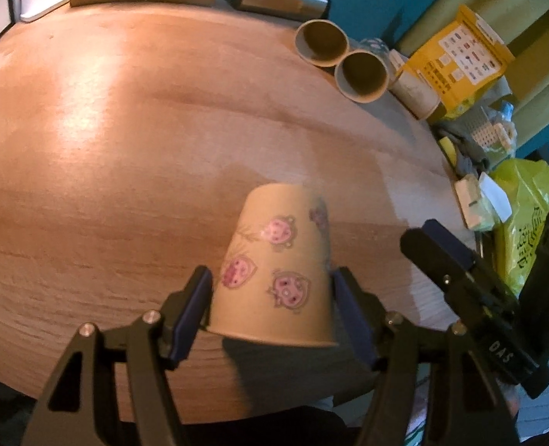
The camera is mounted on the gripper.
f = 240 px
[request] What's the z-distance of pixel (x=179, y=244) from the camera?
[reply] 144 mm
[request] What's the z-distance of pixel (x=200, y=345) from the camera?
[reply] 130 mm
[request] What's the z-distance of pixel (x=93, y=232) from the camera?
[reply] 120 mm
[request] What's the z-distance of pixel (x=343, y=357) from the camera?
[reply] 167 mm
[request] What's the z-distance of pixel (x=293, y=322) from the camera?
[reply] 89 mm
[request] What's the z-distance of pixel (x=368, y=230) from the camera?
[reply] 217 mm
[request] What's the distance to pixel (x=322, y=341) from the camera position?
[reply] 91 mm
